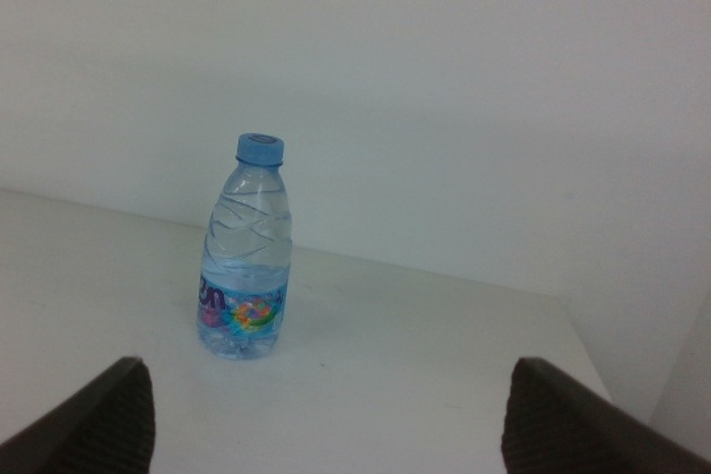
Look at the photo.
Tell me whether the blue cap at (260,146) is left or right of the end effector. Answer: left
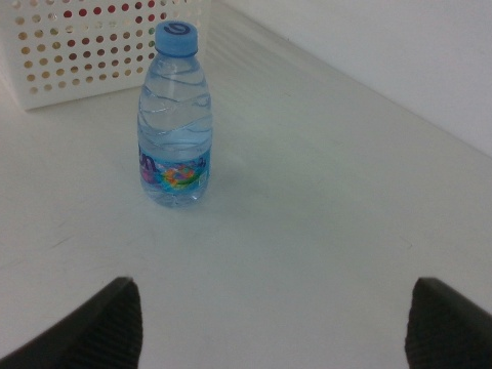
Tell me whether the blue cap at (176,34) is left or right of the end effector. Answer: left
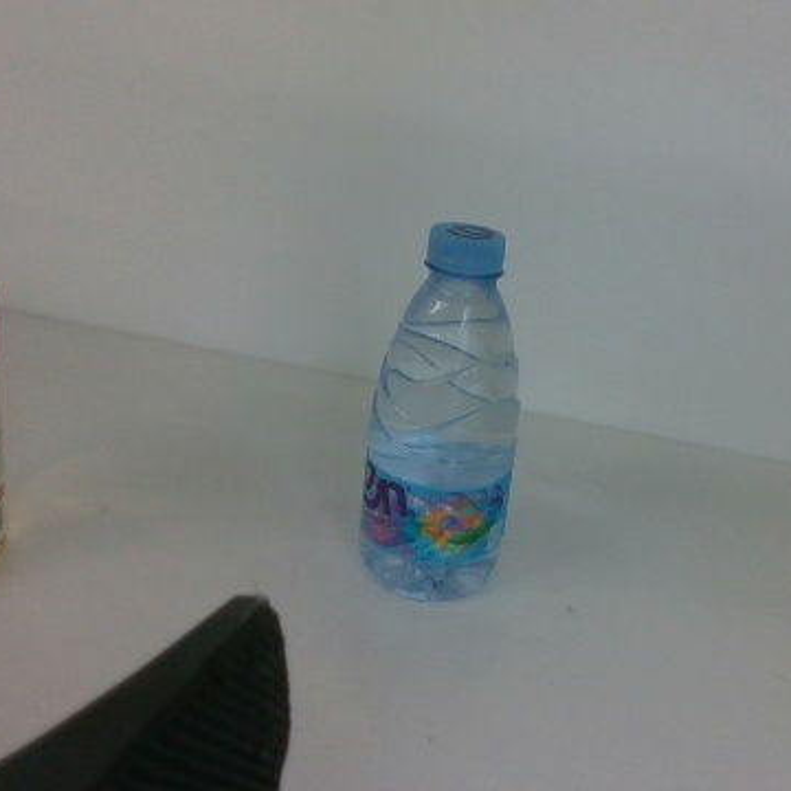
Tell me whether the blue cap at (464,244) is left or right of the end effector. Answer: left
